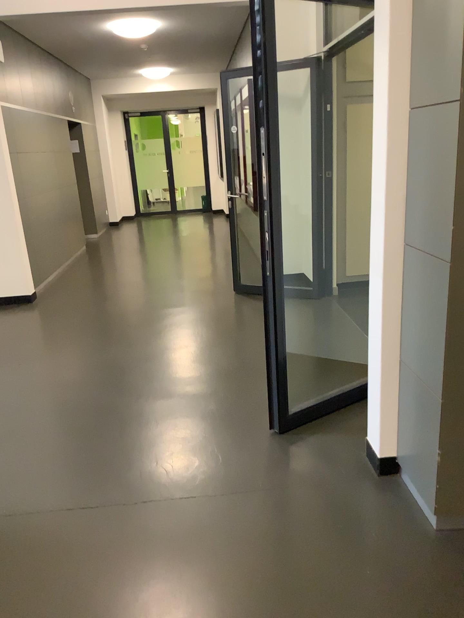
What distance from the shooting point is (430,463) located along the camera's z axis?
1.96 metres

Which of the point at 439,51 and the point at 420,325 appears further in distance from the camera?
the point at 420,325

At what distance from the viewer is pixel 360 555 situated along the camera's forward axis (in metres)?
1.94

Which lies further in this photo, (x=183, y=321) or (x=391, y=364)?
(x=183, y=321)

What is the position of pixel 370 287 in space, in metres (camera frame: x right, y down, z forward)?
(0.60, -0.06, 2.23)

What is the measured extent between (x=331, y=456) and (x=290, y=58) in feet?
7.64

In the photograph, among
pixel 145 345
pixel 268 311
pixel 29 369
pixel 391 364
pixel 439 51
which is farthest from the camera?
pixel 145 345

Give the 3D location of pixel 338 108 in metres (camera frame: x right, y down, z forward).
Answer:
(0.63, -1.14, 3.02)

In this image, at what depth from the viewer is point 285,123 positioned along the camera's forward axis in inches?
182

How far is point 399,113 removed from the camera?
6.27ft

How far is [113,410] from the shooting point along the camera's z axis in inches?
125

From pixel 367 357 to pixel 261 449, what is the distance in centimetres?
78

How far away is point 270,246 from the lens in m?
2.49

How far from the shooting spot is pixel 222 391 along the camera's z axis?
3361 mm

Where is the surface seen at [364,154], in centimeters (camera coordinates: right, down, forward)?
(77, -85, 294)

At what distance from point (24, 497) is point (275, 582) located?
1267 millimetres

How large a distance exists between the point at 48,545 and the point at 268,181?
6.02 feet

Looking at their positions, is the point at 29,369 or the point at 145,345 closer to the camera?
the point at 29,369

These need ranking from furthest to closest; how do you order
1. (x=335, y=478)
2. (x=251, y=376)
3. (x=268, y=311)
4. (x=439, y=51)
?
(x=251, y=376) > (x=268, y=311) > (x=335, y=478) > (x=439, y=51)

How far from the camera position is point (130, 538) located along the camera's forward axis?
2105 millimetres

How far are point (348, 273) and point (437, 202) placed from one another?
4.79 feet

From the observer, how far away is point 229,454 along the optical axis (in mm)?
2646

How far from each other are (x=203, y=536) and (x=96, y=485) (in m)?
0.65
